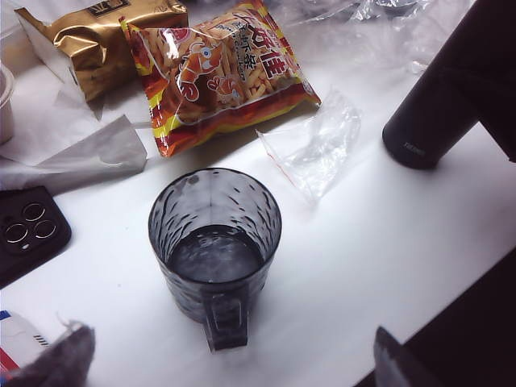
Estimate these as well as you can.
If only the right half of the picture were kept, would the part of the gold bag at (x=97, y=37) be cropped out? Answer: yes
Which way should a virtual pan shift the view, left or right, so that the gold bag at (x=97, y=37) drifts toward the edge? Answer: right
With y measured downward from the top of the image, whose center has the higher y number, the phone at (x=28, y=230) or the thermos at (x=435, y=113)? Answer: the phone
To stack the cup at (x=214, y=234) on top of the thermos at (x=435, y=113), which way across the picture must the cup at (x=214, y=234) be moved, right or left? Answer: right
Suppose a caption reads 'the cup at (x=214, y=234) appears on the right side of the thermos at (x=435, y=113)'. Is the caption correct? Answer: no
